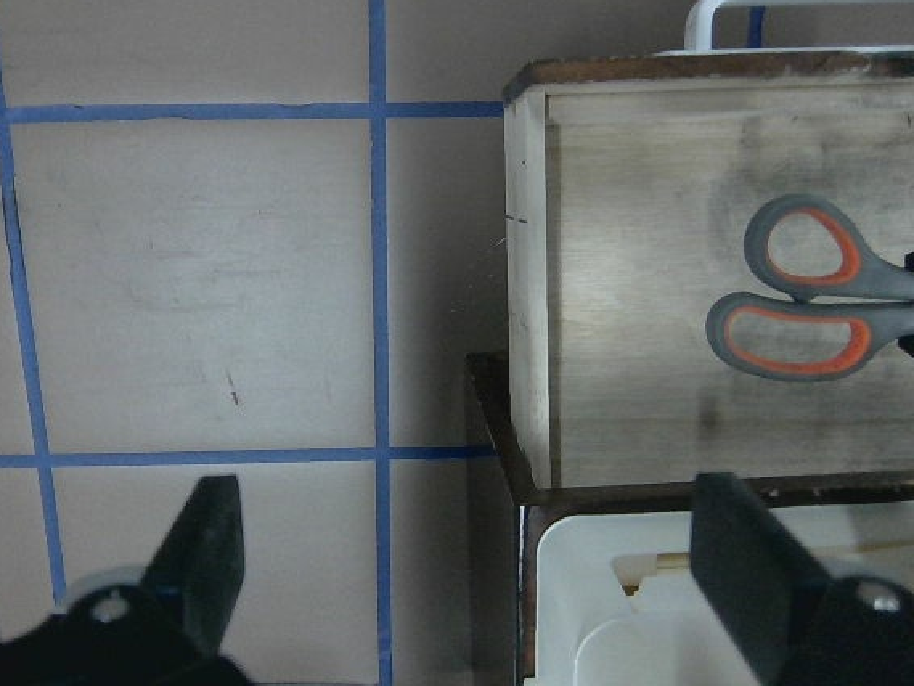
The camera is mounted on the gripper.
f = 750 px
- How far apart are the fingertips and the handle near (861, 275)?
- 30.7 centimetres
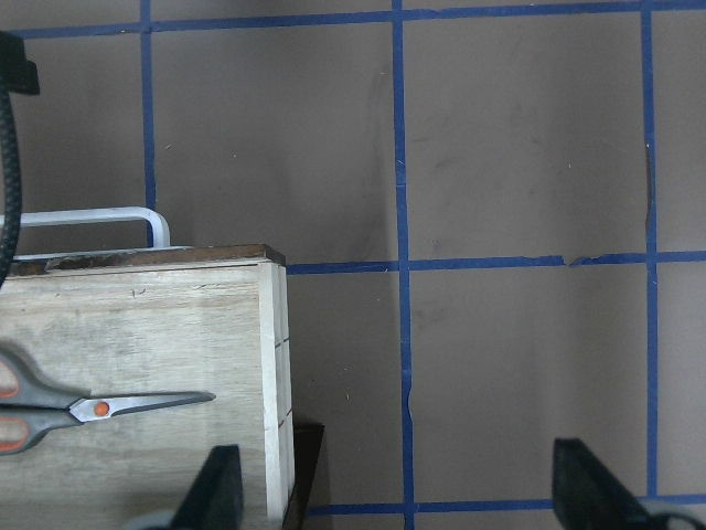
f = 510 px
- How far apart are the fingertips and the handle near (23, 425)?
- 33.4 centimetres
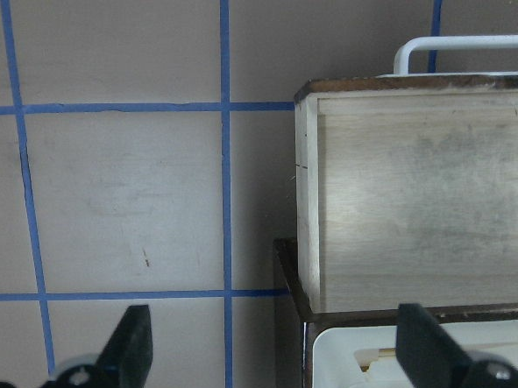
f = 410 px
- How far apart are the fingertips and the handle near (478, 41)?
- 35.3 centimetres
